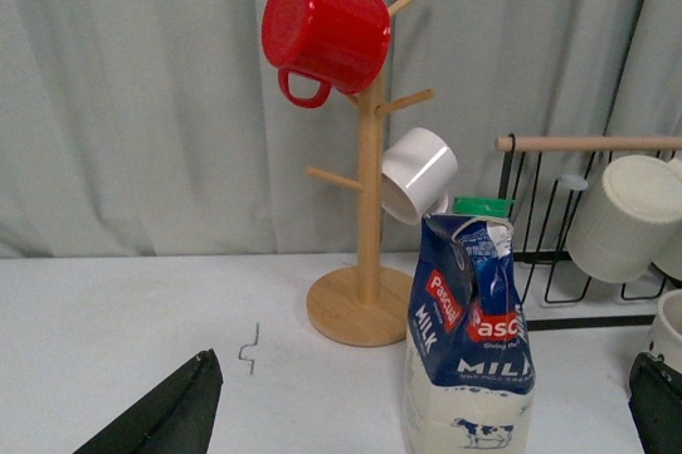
Input: If I wanted my jaws lined up with the small white cup near (418, 166), how far would I slide sideways, in inches?
Output: 1.4 to the right
Input: what sideways move puts the gripper in line with the wooden stand near (357, 304), in inches?
Output: 0.8 to the left
Input: how far till the fingertips are even with the small white cup near (418, 166)
Give it in inches. Leave out the unit.
Output: 13.9
